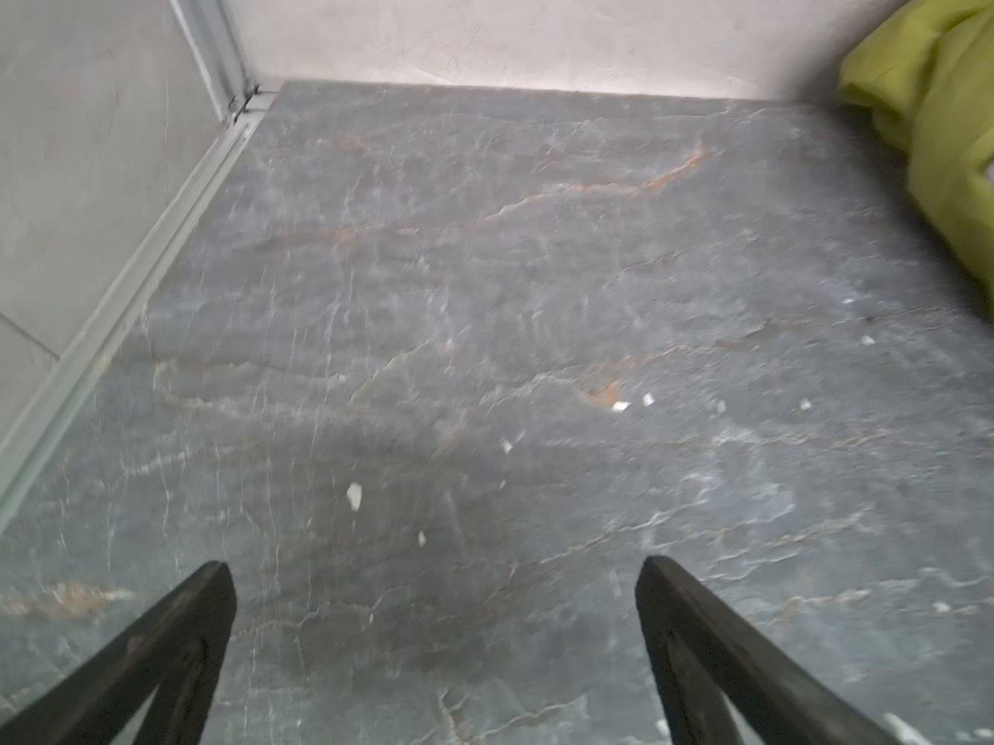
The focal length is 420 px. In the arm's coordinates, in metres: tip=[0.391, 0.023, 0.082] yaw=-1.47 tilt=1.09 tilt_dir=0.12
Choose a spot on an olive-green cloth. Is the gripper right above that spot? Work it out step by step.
Olive-green cloth: at (929, 60)
Spot straight below the gripper: (442, 629)
Error right in the image ≈ 0.296 m
Error up in the image ≈ 0.261 m
Image right, in the arm's axes = (cos(yaw), sin(yaw)) = (cos(-1.47), sin(-1.47)) = (0.101, -0.995)
Image up, in the arm's axes = (-sin(yaw), cos(yaw)) = (0.995, 0.101)
Move = error right * image right + error up * image up = 0.296 * (0.101, -0.995) + 0.261 * (0.995, 0.101) = (0.290, -0.268) m
Goal = tip + move = (0.391, 0.023) + (0.290, -0.268) = (0.681, -0.245) m
Length of the move = sqrt(0.290^2 + (-0.268)^2) = 0.395 m
Lined up (within 0.02 m)? 0.395 >= 0.02, so no
